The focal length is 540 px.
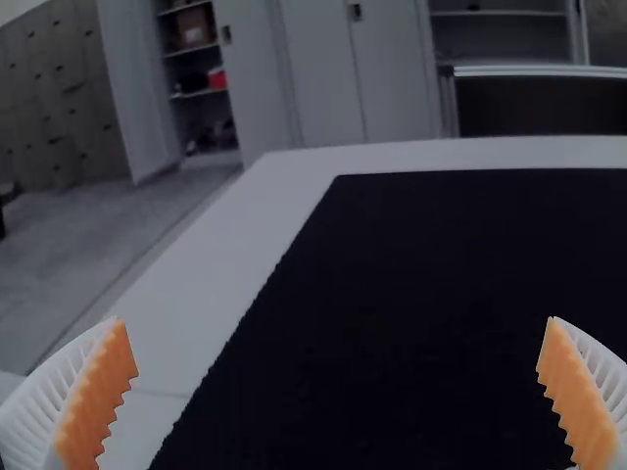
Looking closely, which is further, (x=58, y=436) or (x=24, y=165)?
(x=24, y=165)

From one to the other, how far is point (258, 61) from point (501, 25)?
5.510 ft

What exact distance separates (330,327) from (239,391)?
113 millimetres

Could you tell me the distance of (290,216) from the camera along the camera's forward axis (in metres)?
0.803

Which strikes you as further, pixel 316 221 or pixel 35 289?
pixel 35 289

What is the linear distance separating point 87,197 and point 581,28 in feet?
12.957

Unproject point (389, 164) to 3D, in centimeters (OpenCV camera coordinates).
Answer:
(8.7, -14.8, 98.0)

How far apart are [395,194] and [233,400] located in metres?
0.467

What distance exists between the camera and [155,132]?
3872 millimetres

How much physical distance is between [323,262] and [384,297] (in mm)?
114

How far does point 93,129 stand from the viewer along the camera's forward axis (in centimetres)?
404.7

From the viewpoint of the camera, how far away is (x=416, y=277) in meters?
0.569

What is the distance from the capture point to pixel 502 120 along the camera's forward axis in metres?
1.581

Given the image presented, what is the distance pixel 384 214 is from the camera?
2.415 feet

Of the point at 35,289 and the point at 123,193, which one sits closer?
the point at 35,289

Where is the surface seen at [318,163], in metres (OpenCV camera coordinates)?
(-0.046, -0.161, 1.059)

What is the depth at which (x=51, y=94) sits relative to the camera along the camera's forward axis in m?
3.983

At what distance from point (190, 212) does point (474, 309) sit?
9.773 ft

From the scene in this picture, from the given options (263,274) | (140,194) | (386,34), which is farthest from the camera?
(140,194)

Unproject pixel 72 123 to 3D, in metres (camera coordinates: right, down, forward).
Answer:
(-2.356, -1.058, 4.070)

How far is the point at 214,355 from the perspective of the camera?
1.640 ft

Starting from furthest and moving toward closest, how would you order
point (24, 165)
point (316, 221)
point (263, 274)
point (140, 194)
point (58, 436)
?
1. point (24, 165)
2. point (140, 194)
3. point (316, 221)
4. point (263, 274)
5. point (58, 436)

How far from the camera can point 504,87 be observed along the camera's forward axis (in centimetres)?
153.1
